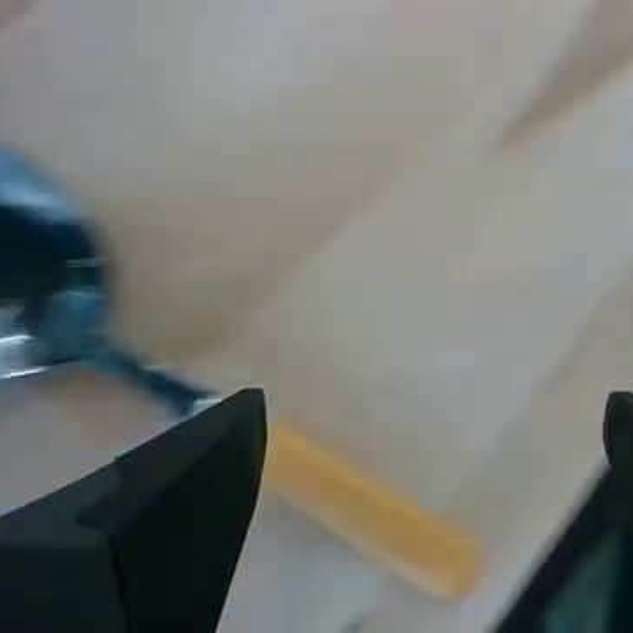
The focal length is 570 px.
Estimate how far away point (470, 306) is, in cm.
17.5
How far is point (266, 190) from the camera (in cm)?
13.7
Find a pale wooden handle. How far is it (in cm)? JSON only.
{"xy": [415, 544], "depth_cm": 17.6}
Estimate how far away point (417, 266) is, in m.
0.163
